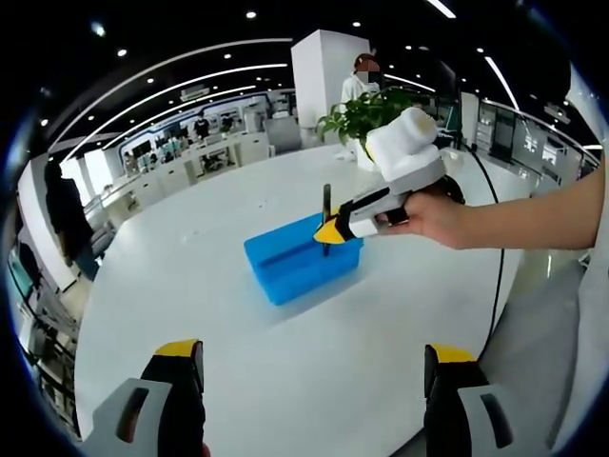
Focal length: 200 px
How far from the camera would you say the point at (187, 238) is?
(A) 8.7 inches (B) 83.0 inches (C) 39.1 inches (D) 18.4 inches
(D) 18.4 inches

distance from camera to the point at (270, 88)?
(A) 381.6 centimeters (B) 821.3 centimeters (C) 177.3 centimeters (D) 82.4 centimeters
(A) 381.6 centimeters

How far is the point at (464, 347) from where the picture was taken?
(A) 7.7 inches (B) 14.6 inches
(A) 7.7 inches

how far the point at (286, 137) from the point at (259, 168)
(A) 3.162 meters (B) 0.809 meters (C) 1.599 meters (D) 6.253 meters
(C) 1.599 meters

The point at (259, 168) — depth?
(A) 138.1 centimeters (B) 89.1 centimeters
(B) 89.1 centimeters

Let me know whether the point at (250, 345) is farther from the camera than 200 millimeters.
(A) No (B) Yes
(B) Yes

